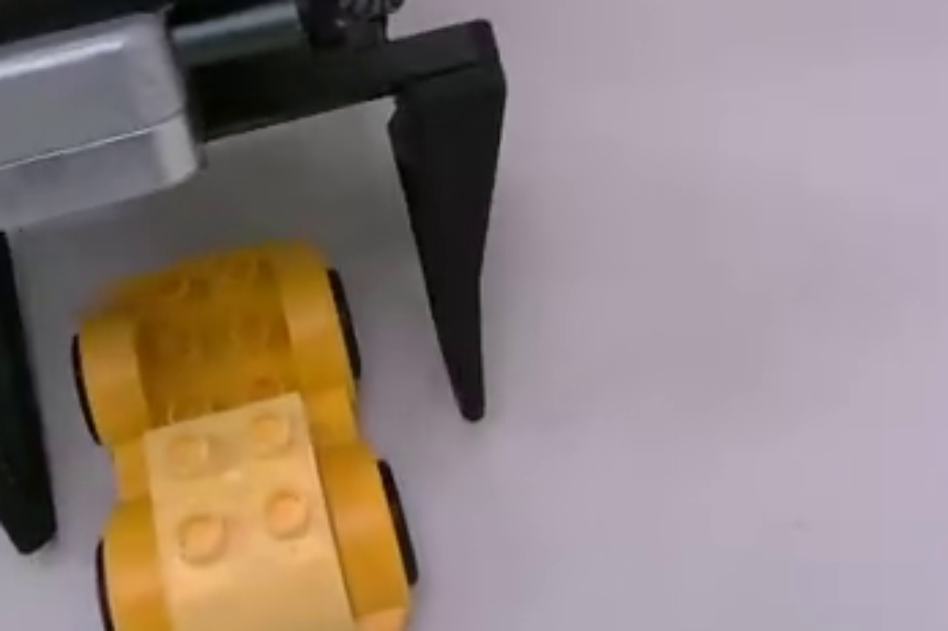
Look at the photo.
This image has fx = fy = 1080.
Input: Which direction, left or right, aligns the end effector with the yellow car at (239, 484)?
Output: Left
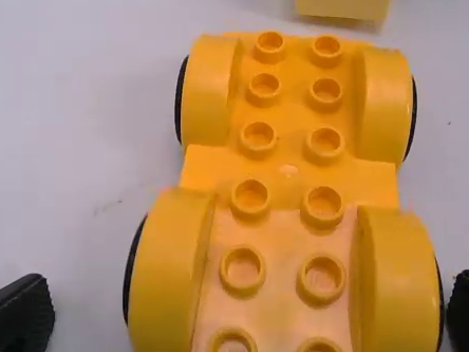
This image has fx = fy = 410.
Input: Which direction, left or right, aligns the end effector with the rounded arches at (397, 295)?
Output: Right
